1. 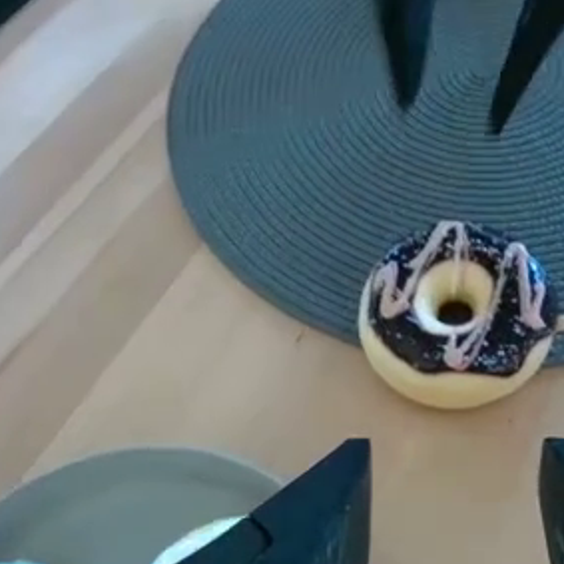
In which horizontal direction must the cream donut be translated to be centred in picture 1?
Left.
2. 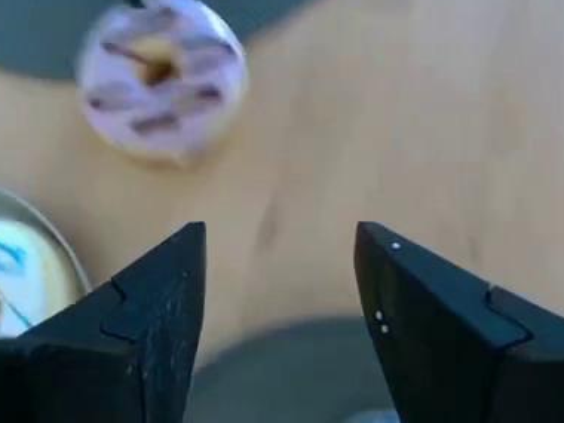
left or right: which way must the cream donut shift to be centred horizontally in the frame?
Right.
